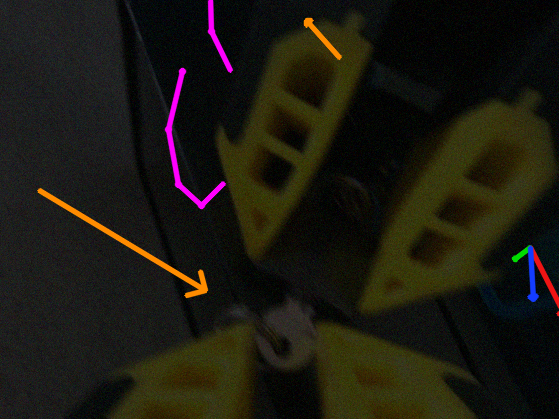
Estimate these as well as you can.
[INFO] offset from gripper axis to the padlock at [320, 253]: Right by 0.010 meters, up by 0.019 meters.
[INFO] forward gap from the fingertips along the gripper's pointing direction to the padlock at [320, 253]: 0.013 meters.
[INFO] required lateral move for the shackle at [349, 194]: Right.
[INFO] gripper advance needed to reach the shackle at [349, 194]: 0.034 meters.
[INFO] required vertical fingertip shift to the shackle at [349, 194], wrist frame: Up by 0.029 meters.
